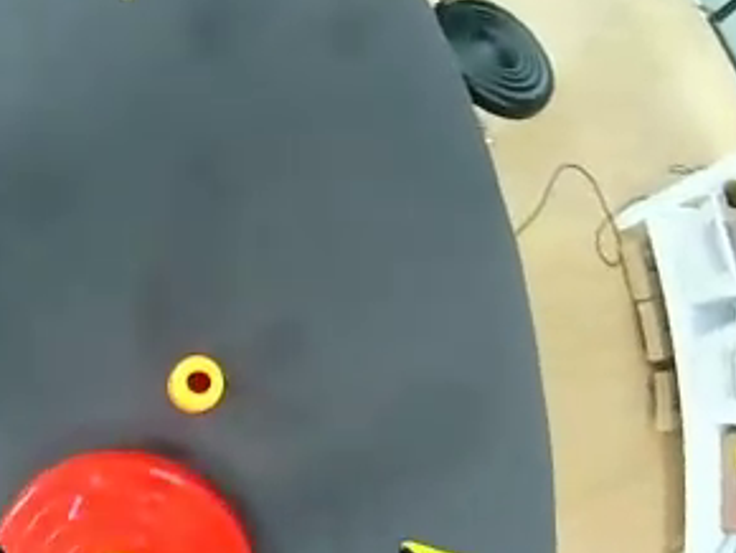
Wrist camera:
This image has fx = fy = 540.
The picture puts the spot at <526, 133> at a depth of 149.2cm.
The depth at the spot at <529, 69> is 104.3cm.
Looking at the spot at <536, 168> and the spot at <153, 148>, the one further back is the spot at <536, 168>.
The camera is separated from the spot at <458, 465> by 37.1cm.
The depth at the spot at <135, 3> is 38.3cm.
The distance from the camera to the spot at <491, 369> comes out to 39.9cm.
